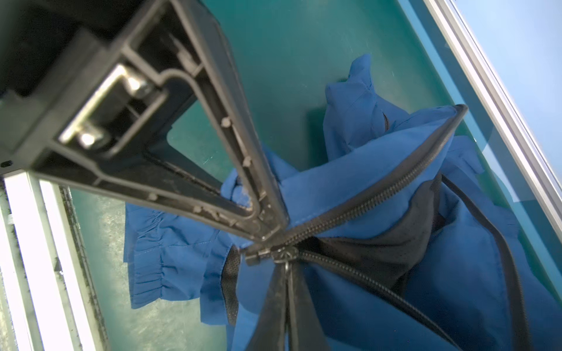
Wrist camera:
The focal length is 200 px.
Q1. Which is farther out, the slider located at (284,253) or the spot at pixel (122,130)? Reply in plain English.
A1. Ranking the slider located at (284,253) and the spot at pixel (122,130) by depth, the farther comes out as the slider located at (284,253).

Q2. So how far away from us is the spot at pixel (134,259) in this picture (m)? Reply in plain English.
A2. The spot at pixel (134,259) lies at roughly 0.224 metres from the camera.

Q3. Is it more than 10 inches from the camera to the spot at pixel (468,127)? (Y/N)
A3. Y

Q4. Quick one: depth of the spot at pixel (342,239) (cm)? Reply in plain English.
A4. The z-distance from the camera to the spot at pixel (342,239) is 10.2 centimetres.

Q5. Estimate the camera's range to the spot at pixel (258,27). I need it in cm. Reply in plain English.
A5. Seen from the camera, the spot at pixel (258,27) lies at a depth of 36.4 centimetres.

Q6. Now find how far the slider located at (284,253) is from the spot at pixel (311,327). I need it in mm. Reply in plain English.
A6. A string stretched from the spot at pixel (311,327) to the slider located at (284,253) would measure 34 millimetres.

